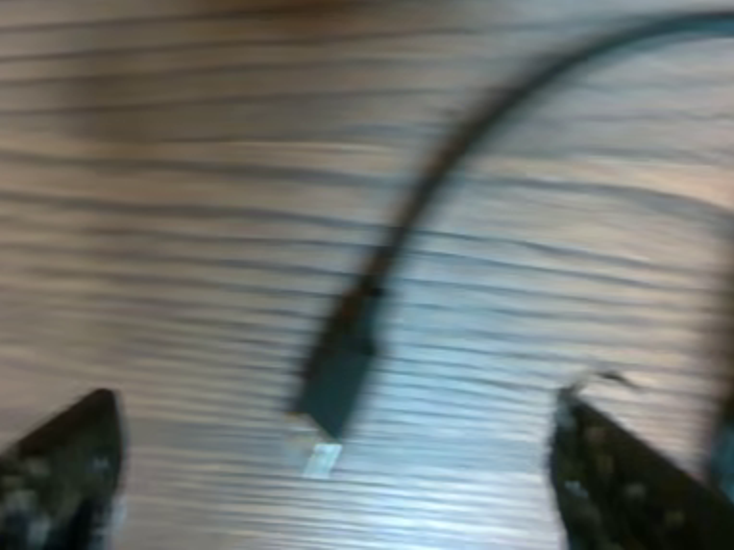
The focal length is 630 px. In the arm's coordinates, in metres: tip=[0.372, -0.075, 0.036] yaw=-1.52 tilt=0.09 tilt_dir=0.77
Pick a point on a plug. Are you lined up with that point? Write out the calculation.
Plug: at (344, 356)
Spot straight below the gripper: (352, 285)
Error right in the image ≈ -0.002 m
Error up in the image ≈ -0.020 m
Image right, in the arm's axes = (cos(yaw), sin(yaw)) = (cos(-1.52), sin(-1.52)) = (0.051, -0.999)
Image up, in the arm's axes = (-sin(yaw), cos(yaw)) = (0.999, 0.051)
Move = error right * image right + error up * image up = -0.002 * (0.051, -0.999) + (-0.020) * (0.999, 0.051) = (-0.020, 0.001) m
Target = tip + move = (0.372, -0.075) + (-0.020, 0.001) = (0.352, -0.074) m
Distance to move = sqrt((-0.020)^2 + 0.001^2) = 0.02002 m
Lined up (within 0.02 m)? 0.02002 >= 0.02, so no
